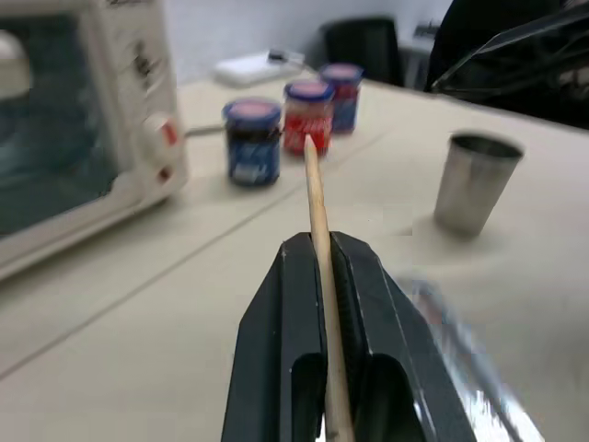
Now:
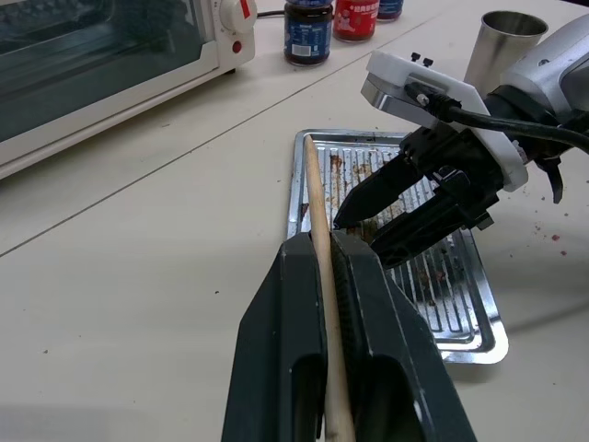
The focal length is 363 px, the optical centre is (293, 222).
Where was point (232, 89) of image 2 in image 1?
[158, 225]
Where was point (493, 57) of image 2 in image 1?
[468, 182]
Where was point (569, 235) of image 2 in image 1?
out of view
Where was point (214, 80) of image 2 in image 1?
[138, 212]
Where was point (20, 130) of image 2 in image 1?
out of view
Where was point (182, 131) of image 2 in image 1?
[79, 290]
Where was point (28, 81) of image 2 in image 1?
out of view
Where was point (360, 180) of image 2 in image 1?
hidden
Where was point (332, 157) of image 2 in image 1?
hidden
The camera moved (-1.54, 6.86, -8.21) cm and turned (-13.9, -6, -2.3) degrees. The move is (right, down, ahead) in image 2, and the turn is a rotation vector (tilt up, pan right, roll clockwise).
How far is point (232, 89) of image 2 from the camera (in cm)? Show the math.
Same point in image 1: (158, 225)
Lens distortion: small
Without the rotation = (158, 225) rotated by (13.9, 6, 2.3) degrees = (198, 132)
Disparity in y = 132 - 89 = 43 px
Pixels from centre = 132 - 222 = -90 px
Depth = (focal length * move down - pixels from centre * move ahead) / disparity = (363 * 6.86 - (-90) * (-8.21)) / 43 = (2490.18 - 738.9) / 43 = 1751.28 / 43 = 40.7 cm
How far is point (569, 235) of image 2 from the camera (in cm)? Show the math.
Same point in image 1: out of view, so can't triangulate
Estimated depth: about 27.2 cm
